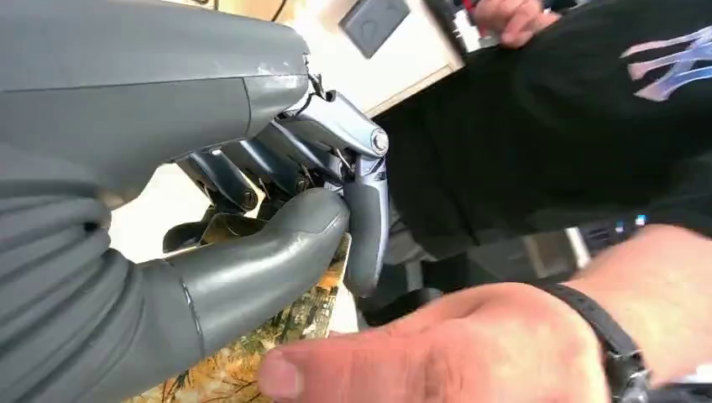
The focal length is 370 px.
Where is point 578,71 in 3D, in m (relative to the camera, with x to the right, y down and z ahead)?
(0.261, -0.154, 0.422)

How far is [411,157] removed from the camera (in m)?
0.593

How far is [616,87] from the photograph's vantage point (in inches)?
15.66

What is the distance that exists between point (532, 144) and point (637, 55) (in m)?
0.137

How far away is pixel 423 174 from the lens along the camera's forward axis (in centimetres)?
57.9

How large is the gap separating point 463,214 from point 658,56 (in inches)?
11.24

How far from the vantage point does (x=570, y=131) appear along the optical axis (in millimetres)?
428

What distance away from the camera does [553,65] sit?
1.446ft

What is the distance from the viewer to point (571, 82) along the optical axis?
427 mm

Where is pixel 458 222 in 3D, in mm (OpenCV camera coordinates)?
(156, 29, 555)

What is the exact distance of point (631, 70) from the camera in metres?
0.392

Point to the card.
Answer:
(252, 369)

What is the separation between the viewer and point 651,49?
383 millimetres
